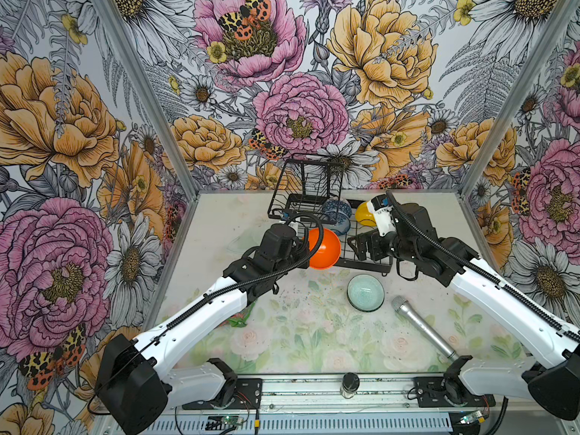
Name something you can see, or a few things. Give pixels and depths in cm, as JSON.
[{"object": "small black knob", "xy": [350, 381], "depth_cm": 68.6}, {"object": "silver microphone", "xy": [400, 302], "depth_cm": 88.0}]
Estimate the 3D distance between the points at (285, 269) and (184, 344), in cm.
25.1
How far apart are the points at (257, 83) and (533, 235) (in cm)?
99.5
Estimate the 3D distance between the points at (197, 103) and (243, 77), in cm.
19.3
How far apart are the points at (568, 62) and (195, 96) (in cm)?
109.5
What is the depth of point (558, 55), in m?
0.796
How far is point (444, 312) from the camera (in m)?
0.901
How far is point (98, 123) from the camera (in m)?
0.735
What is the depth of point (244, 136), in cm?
107.6
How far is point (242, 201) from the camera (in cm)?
121.8
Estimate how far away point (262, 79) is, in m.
0.918
